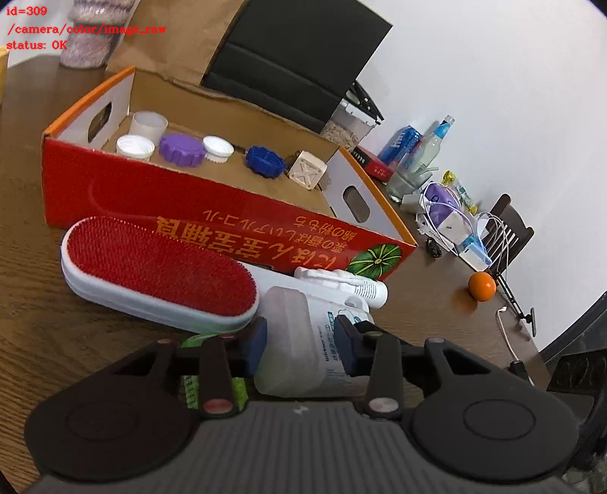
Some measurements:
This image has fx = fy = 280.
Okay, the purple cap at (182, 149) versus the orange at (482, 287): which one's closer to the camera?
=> purple cap
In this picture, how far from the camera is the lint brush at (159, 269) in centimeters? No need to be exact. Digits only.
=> 15
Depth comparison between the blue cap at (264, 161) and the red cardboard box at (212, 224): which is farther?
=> blue cap
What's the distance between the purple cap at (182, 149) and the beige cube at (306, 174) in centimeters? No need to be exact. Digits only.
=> 18
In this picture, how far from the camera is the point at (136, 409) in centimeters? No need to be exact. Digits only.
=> 5
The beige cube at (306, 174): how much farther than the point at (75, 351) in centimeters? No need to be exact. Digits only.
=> 28
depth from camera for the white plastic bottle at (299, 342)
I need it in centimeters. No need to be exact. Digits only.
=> 14
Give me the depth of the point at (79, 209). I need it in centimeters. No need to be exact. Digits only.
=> 14
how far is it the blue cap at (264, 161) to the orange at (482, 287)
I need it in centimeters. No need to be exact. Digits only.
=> 47
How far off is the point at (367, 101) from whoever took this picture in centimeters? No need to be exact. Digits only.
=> 57
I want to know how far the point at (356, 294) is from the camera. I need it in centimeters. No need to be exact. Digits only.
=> 24
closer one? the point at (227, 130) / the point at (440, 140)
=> point at (227, 130)
